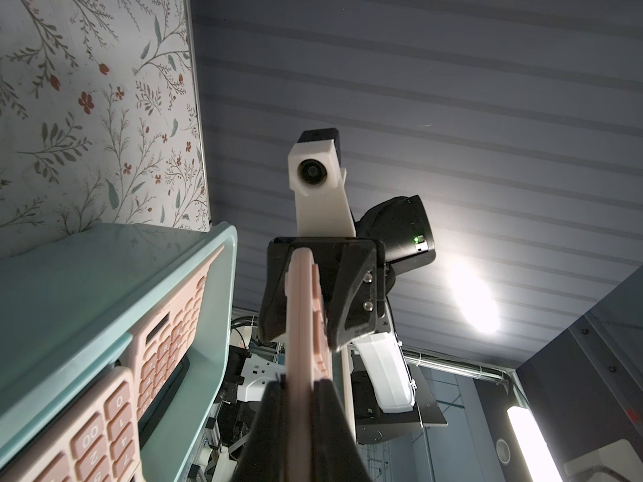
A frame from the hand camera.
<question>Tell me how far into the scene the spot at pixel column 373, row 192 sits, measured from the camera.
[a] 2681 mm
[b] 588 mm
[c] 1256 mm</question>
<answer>b</answer>
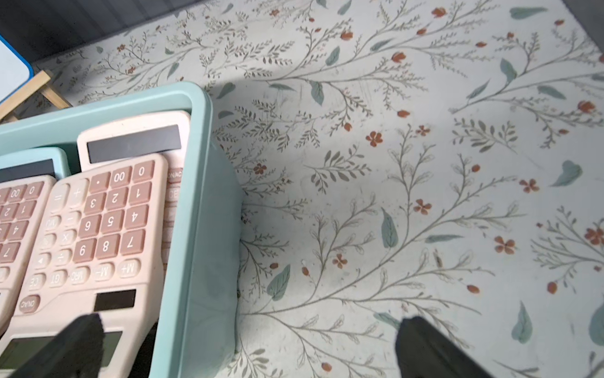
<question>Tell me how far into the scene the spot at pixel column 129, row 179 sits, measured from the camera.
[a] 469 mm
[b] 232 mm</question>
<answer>b</answer>
